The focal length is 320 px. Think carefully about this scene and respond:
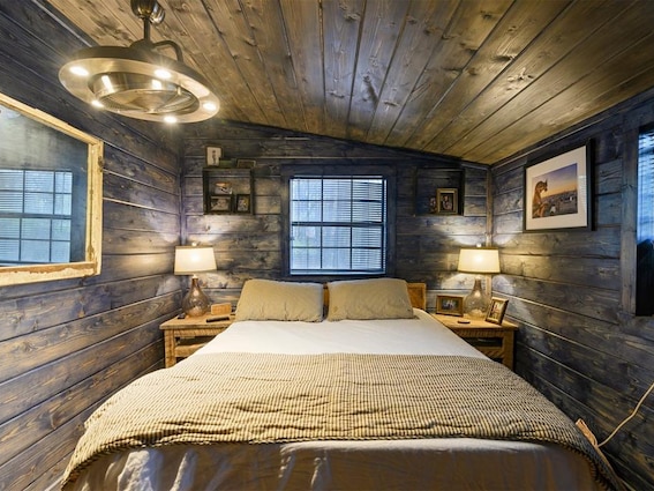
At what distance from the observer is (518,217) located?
2.66 m

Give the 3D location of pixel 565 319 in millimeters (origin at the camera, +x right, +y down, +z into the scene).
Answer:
(1589, 492, 2099)

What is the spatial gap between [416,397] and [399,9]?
4.99 ft

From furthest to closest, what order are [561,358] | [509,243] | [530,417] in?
[509,243], [561,358], [530,417]

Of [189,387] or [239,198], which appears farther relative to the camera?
[239,198]

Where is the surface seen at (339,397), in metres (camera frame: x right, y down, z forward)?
(0.05, 0.58, 1.22)

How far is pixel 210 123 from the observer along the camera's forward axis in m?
3.07

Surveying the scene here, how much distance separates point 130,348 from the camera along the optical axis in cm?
228

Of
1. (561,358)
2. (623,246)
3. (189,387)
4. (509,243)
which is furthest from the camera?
(509,243)

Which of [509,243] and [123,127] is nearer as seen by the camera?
[123,127]

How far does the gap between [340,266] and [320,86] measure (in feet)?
5.50

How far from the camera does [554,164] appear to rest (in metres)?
2.22

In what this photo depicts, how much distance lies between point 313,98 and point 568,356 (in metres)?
2.45

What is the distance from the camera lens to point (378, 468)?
1.01 m

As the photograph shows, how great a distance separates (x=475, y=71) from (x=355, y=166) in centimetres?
156

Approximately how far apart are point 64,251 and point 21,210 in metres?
0.31

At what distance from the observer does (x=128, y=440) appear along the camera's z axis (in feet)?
3.40

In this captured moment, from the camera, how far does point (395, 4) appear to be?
48.6 inches

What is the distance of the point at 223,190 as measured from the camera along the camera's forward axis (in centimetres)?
307

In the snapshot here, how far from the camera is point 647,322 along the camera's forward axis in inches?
61.1

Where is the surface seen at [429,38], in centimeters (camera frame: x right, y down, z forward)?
(45, -91, 140)

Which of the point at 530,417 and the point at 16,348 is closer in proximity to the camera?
the point at 530,417

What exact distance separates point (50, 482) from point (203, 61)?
2.39 meters
